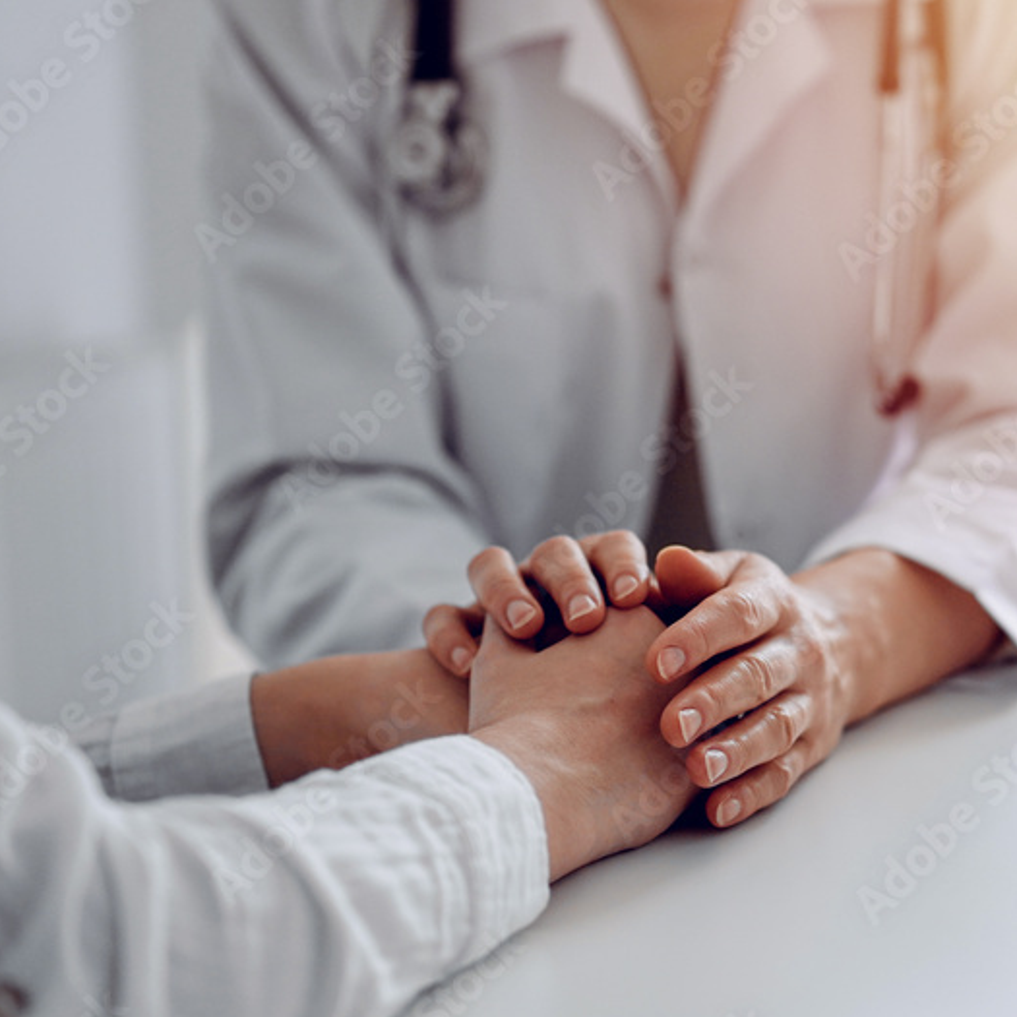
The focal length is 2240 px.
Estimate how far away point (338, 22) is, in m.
1.200
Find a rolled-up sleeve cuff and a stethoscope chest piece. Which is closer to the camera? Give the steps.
Rolled-up sleeve cuff: pixel (969, 572), depth ≈ 100.3 cm
Stethoscope chest piece: pixel (438, 148), depth ≈ 118.7 cm
Depths: 100.3 < 118.7
Answer: rolled-up sleeve cuff
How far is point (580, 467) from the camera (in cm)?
124.9
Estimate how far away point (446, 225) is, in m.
1.211
